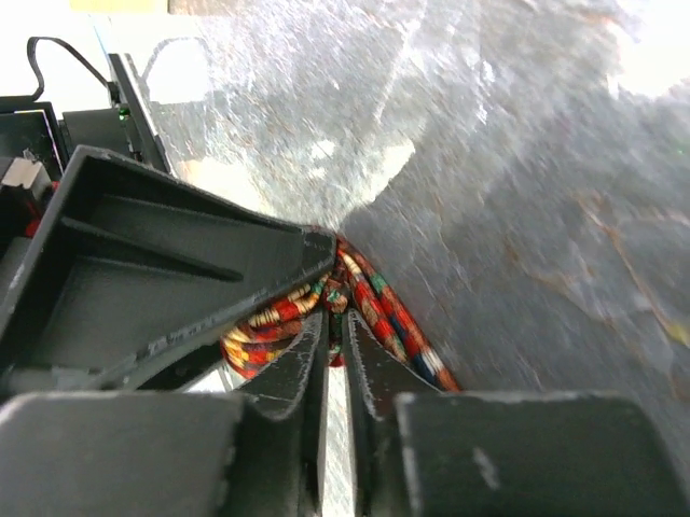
### At what distance from the camera does pixel 239,287 appear?
1) 6.9 cm 2) 12.8 cm
2

### What distance separates pixel 239,287 from pixel 507,18?
1) 3.1 cm 2) 1.8 cm 3) 9.6 cm 4) 5.5 cm
3

### Give the depth of pixel 414,129 relative to the camera.
1) 10.7 cm 2) 7.1 cm
1

